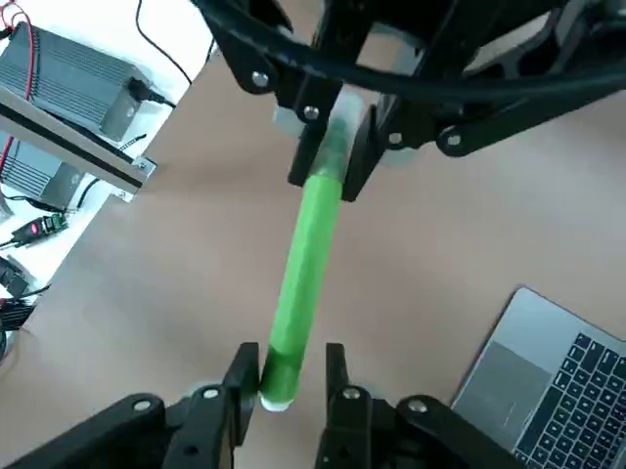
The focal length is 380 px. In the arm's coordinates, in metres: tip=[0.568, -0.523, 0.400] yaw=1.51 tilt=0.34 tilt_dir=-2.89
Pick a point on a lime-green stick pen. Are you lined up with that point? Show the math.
Lime-green stick pen: pixel (323, 188)
Spot straight below the gripper: (294, 362)
Offset right in the picture ≈ 0.015 m
Offset up in the picture ≈ 0.066 m
Picture right, in the arm's axes = (cos(yaw), sin(yaw)) = (cos(1.51), sin(1.51)) = (0.061, 0.998)
Picture up, in the arm's axes = (-sin(yaw), cos(yaw)) = (-0.998, 0.061)
Move = offset right × picture right + offset up × picture up = 0.015 × (0.061, 0.998) + 0.066 × (-0.998, 0.061) = (-0.065, 0.019) m
Goal = tip + move = (0.568, -0.523) + (-0.065, 0.019) = (0.503, -0.504) m
Length of the move = √((-0.065)² + 0.019²) = 0.068 m
Lined up (within 0.02 m)? 0.068 ≥ 0.02, so no
